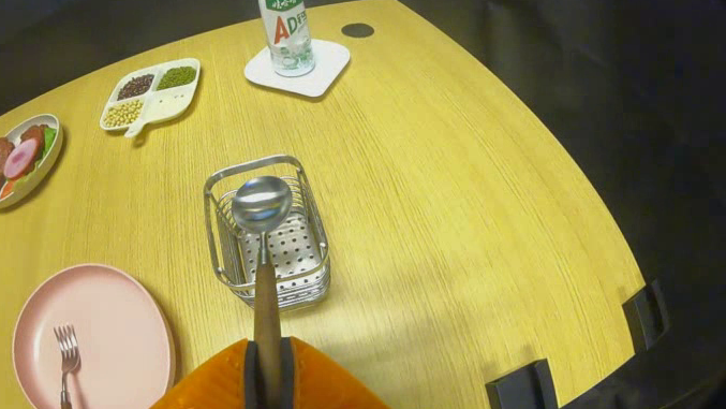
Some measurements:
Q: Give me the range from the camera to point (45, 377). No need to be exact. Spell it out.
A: twenty centimetres
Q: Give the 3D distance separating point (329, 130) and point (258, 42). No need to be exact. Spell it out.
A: twenty-nine centimetres
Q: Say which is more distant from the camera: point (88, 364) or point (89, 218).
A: point (89, 218)
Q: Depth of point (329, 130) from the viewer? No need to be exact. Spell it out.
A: forty centimetres
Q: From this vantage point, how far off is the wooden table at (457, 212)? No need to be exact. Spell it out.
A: thirty-four centimetres
